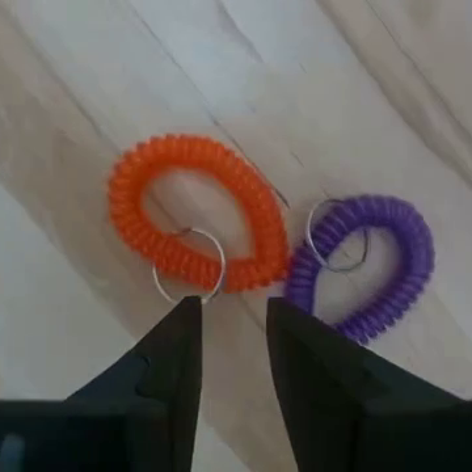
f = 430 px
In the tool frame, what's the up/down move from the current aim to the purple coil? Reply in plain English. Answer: Seen from the wrist camera, the purple coil sits off the gripper axis vertically, at 1.7 cm up.
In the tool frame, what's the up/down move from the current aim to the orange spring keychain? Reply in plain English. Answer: Seen from the wrist camera, the orange spring keychain sits off the gripper axis vertically, at 3.5 cm up.
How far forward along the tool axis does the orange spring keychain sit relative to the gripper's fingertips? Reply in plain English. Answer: For the fingertips to be even with the orange spring keychain, the arm must advance 3.5 cm.
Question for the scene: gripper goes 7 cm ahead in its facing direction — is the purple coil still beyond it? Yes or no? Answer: no
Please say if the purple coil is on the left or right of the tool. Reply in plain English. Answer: To reach the purple coil, the hand has to go right.
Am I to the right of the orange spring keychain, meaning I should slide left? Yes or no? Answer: yes
